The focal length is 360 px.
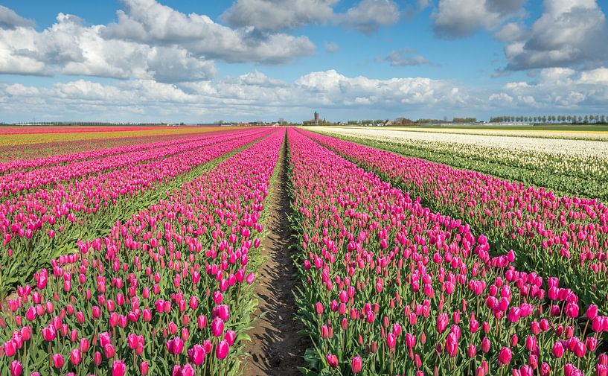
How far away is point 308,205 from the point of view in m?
8.33

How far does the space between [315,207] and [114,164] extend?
1202 centimetres

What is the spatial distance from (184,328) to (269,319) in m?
2.10

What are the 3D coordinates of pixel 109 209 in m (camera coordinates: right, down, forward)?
(-4.45, 0.49, 8.27)

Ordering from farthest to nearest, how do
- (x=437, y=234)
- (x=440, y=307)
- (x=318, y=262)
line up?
1. (x=437, y=234)
2. (x=318, y=262)
3. (x=440, y=307)

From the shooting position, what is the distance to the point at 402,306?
3.73 m

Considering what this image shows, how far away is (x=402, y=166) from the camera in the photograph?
14.0 metres

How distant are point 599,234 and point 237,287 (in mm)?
5947

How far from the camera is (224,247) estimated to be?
4.97m

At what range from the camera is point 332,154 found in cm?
1888

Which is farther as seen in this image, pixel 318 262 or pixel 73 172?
pixel 73 172

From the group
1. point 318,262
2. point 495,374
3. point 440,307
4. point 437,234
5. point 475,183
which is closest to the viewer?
point 495,374

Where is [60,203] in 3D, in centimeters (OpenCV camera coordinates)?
(-506, 33, 751)

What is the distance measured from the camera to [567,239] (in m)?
5.59

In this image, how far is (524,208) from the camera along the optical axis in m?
7.86

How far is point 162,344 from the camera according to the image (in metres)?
3.12

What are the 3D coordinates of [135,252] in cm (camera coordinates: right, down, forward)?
(-237, 90, 509)

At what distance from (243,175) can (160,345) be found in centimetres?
911

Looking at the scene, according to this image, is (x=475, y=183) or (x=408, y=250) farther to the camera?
(x=475, y=183)

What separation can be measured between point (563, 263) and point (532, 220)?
1393mm

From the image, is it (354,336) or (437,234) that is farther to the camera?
(437,234)

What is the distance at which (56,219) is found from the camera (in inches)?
265

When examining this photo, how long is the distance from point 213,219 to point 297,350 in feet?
12.3
